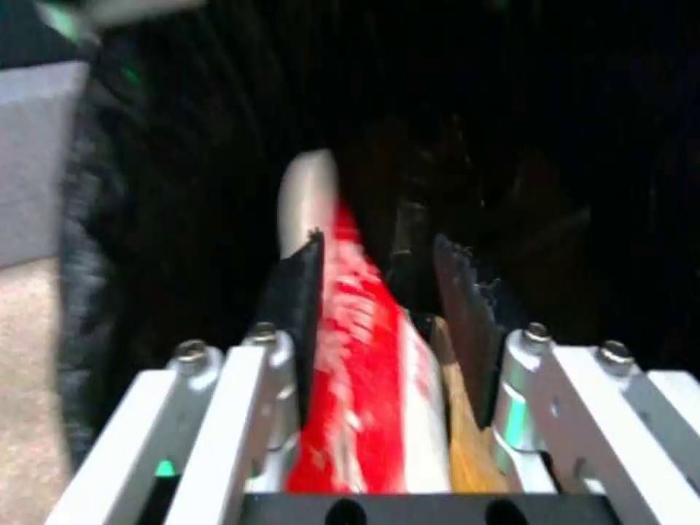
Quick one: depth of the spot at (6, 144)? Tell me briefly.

15.9 in or so.

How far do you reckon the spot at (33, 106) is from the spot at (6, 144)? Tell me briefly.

They're about 1.8 in apart.

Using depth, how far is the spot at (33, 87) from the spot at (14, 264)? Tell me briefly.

7.5 in or so.

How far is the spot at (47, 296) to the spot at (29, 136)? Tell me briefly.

They're about 6.0 in apart.

